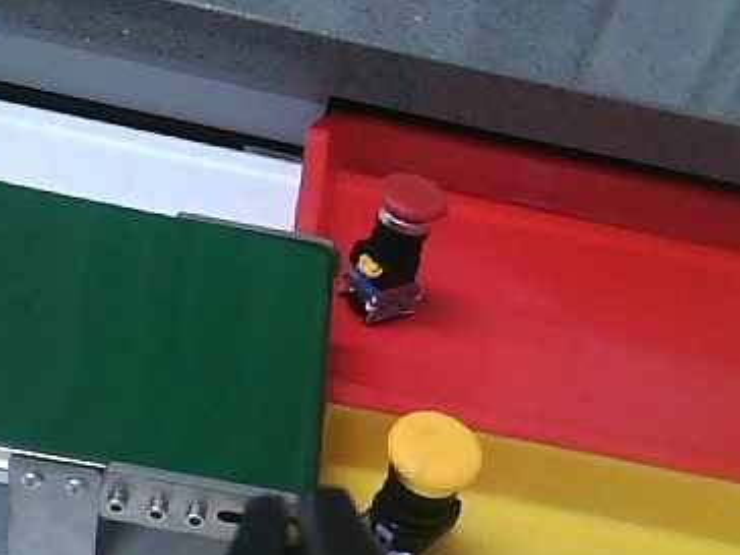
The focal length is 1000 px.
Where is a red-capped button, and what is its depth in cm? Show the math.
Location: (415, 200)
Edge pixels: (381, 198), (446, 198)
Size in the image = 446 - 381 = 65 px
Physical size ≈ 3.4 cm
Depth = focal length × physical size / size in the image = 1000 × 3.4 / 65 = 52.3 cm
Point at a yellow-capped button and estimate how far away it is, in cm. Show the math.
Location: (434, 452)
Edge pixels: (389, 454), (480, 454)
Size in the image = 480 - 389 = 91 px
Physical size ≈ 3.5 cm
Depth = focal length × physical size / size in the image = 1000 × 3.5 / 91 = 38.5 cm
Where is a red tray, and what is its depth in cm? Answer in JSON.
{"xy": [614, 312], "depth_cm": 58.7}
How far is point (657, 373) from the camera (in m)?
0.55
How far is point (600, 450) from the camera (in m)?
0.46
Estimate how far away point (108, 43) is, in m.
0.60
